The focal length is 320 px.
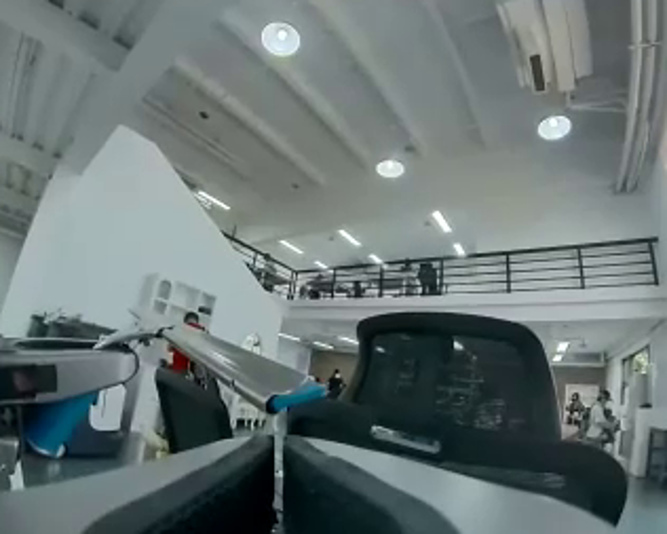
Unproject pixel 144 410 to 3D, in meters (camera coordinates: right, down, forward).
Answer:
(-2.042, 1.599, 2.906)

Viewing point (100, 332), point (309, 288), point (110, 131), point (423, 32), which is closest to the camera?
point (110, 131)

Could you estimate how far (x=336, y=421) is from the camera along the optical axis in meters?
0.45

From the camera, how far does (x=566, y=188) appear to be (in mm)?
4935

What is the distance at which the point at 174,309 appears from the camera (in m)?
3.67

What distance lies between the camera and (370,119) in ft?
18.40

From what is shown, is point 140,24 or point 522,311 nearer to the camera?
point 140,24

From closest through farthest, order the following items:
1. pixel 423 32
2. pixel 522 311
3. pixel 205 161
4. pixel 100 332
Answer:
pixel 100 332 < pixel 423 32 < pixel 522 311 < pixel 205 161

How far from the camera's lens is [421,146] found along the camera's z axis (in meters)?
6.05

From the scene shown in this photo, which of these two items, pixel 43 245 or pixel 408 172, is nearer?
pixel 43 245

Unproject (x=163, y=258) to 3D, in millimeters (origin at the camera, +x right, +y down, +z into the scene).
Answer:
(-2131, -120, 3633)

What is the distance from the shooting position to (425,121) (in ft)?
17.84

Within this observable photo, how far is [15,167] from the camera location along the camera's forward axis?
8.468 feet

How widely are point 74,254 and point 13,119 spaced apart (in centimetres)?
143.0

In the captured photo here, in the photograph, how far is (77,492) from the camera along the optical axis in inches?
1.96

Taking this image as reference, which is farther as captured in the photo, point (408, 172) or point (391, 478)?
point (408, 172)

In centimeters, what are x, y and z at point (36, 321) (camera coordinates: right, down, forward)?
(-252.4, 46.3, 199.1)

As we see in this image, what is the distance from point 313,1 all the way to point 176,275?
4.09 metres

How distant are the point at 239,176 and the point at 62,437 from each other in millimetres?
7024

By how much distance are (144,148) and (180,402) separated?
399.3cm

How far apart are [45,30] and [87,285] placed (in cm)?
241.9

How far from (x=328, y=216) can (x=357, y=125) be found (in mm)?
2029

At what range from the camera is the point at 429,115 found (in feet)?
17.41
